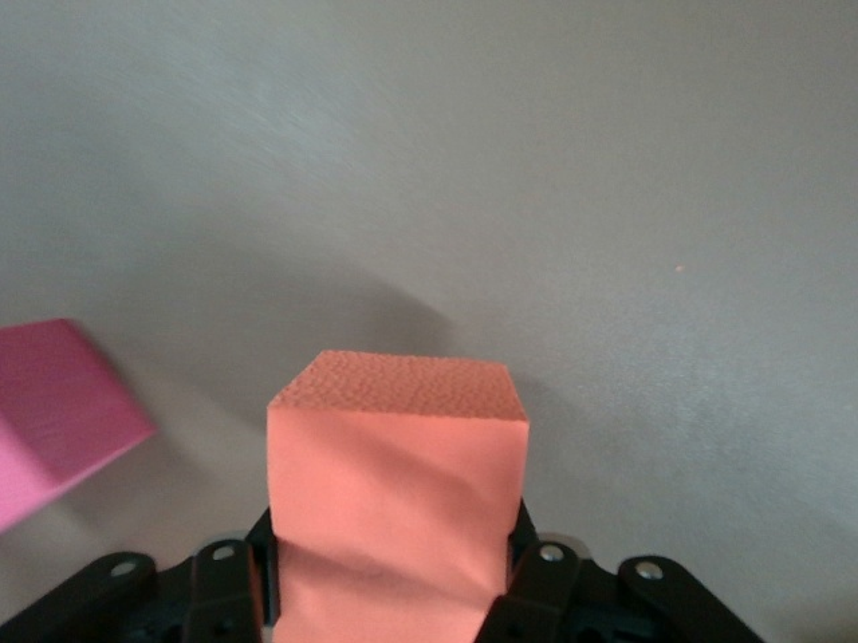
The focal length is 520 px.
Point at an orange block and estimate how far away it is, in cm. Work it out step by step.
Pixel: (397, 452)
Opposite edges: (270, 496), (520, 496)
Span in pixels = 520 - 270 = 250 px
Actual span ≈ 5.7 cm
Depth = focal length · actual span / span in pixels = 520 · 5.7 / 250 = 11.9 cm
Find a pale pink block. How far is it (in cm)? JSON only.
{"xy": [70, 418], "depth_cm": 18.7}
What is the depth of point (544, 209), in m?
0.20
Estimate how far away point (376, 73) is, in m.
0.20
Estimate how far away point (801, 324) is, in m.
0.21
